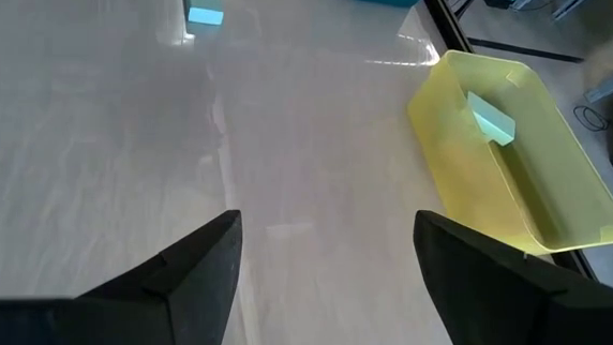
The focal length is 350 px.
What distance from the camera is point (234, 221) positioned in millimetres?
96

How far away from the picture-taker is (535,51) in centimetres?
268.0

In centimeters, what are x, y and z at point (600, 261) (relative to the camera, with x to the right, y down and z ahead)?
(146.0, 44.4, 179.4)

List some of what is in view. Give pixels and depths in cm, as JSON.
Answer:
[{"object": "pale green block", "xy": [491, 117], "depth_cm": 35.2}]

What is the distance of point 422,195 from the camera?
31.7 cm

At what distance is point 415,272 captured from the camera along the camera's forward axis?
275 mm

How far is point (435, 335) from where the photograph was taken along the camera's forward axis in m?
0.257

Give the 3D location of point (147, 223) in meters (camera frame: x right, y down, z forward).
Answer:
(-0.099, 0.032, 0.213)

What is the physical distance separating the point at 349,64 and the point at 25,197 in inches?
11.67

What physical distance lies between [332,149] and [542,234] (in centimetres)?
22.5

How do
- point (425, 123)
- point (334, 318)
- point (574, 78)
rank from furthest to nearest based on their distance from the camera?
point (574, 78) > point (425, 123) > point (334, 318)

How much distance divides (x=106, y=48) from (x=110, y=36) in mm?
13

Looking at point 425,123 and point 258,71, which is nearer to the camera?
point 258,71

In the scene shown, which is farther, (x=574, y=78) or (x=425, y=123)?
(x=574, y=78)

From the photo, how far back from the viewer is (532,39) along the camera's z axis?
9.102 ft

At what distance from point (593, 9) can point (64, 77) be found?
15.900 feet

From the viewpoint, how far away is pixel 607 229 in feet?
0.999

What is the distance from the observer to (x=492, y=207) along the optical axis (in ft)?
0.895
